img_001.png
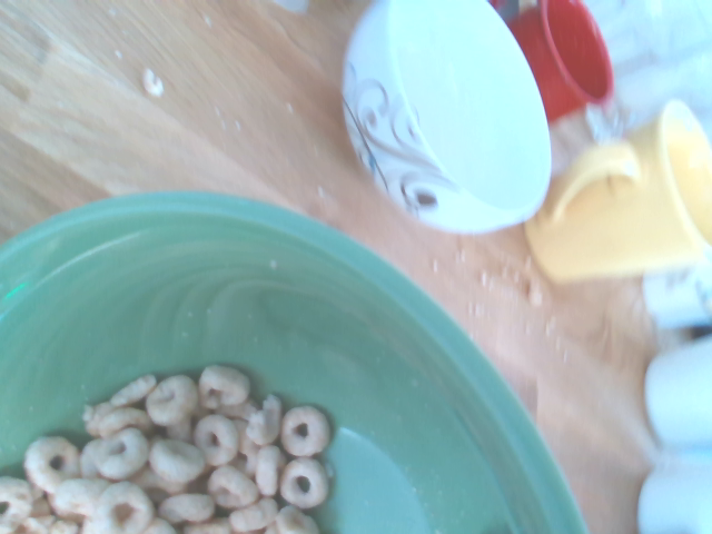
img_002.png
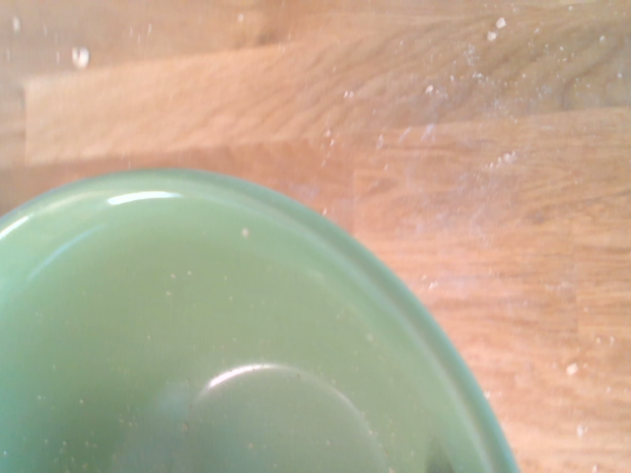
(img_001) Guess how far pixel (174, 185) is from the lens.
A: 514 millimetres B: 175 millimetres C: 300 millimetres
C
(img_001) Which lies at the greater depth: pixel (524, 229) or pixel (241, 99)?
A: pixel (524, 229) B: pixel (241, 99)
A
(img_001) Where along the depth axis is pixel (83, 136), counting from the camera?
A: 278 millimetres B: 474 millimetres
A
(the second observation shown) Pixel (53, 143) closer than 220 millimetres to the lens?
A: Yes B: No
B
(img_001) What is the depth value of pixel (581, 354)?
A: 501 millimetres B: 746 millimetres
A
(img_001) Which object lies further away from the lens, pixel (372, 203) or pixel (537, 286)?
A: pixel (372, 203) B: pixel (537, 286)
B
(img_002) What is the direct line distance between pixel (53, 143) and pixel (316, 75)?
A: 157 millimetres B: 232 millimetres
A
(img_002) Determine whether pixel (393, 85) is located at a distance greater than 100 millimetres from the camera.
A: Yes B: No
A
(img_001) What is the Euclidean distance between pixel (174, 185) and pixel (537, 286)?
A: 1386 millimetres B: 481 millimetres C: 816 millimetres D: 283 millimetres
D
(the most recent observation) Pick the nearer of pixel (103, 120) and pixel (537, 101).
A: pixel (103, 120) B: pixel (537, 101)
B
